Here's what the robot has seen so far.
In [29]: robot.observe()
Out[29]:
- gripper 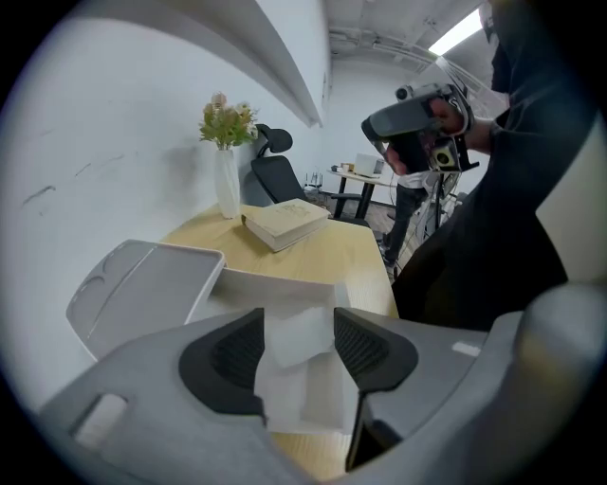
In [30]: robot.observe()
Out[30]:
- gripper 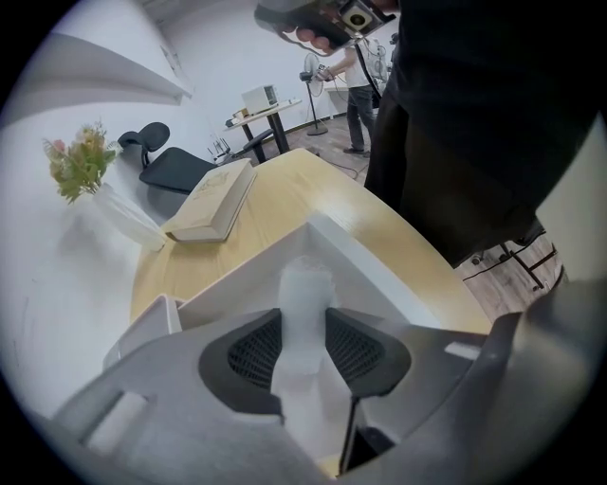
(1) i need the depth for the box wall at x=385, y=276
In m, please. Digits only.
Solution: 0.099
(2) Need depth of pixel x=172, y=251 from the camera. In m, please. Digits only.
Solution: 0.274
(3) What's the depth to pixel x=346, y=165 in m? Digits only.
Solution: 1.500
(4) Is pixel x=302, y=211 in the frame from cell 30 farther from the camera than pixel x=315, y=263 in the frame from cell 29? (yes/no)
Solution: no
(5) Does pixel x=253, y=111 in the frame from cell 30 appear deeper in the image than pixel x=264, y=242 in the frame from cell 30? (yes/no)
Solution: yes
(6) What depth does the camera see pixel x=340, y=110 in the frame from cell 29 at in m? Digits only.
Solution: 2.514
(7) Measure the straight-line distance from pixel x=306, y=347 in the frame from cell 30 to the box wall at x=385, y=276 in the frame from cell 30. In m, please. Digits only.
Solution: 0.082
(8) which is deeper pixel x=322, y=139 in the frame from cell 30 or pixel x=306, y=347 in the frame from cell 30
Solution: pixel x=322, y=139 in the frame from cell 30
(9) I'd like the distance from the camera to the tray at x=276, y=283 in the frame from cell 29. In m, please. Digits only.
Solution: 0.204
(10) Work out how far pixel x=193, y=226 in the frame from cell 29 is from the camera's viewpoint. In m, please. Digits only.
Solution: 0.390
